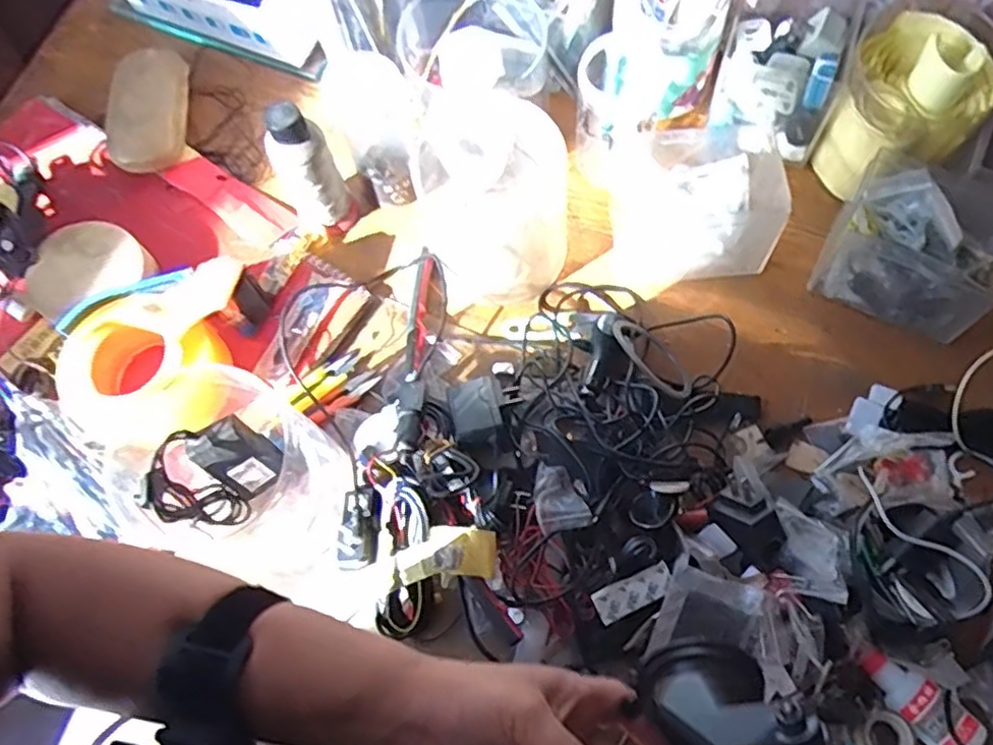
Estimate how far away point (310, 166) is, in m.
0.591
